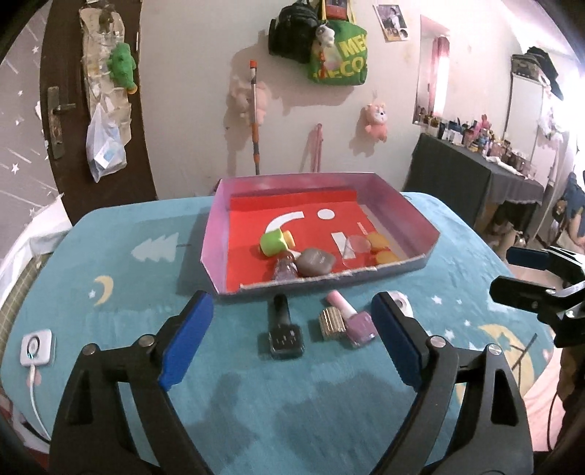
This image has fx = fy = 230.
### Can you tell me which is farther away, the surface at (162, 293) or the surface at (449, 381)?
the surface at (162, 293)

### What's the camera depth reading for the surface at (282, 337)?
around 8.2 inches

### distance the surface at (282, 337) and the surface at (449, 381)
around 7.2 inches

